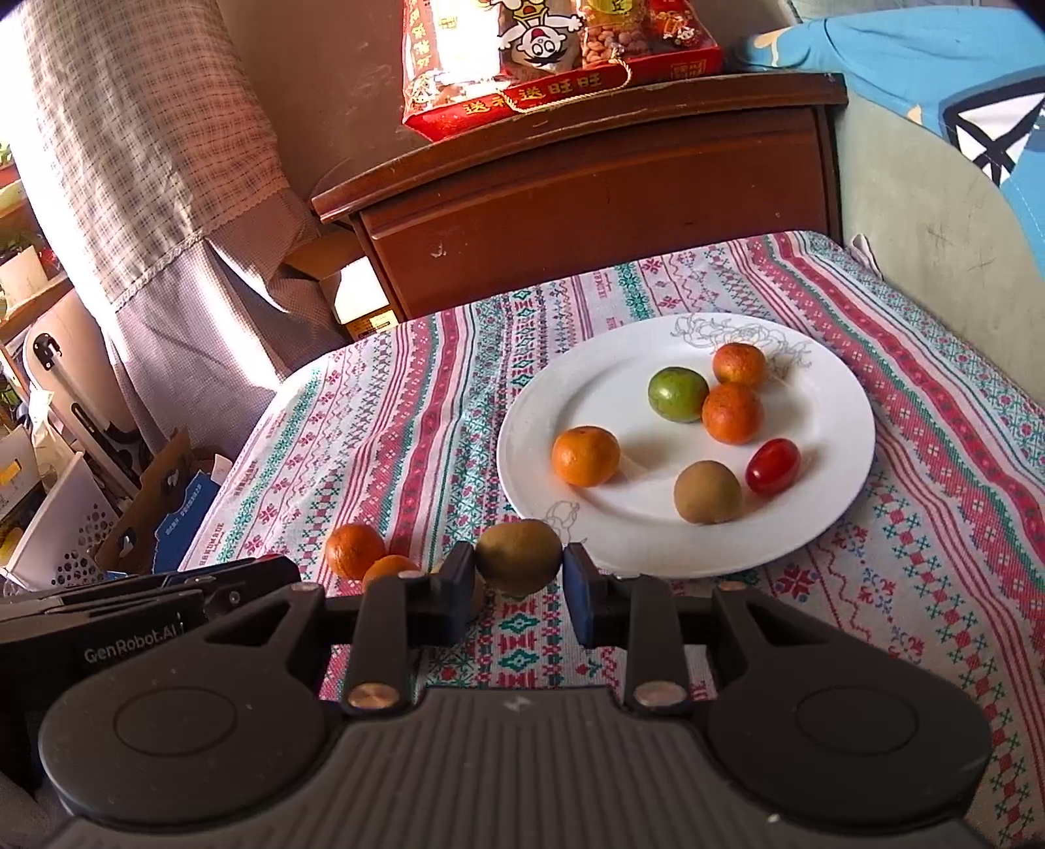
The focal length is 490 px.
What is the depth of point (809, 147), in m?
0.318
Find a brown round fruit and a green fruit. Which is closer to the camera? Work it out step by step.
Brown round fruit: pixel (518, 557), depth ≈ 13.3 cm
Green fruit: pixel (677, 393), depth ≈ 24.4 cm
Comparison: 13.3 < 24.4
Closer: brown round fruit
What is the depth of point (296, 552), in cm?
28.1
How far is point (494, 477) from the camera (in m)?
0.276
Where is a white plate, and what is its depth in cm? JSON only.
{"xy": [836, 418], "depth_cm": 21.1}
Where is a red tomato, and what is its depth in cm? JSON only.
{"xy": [772, 464], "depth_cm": 19.4}
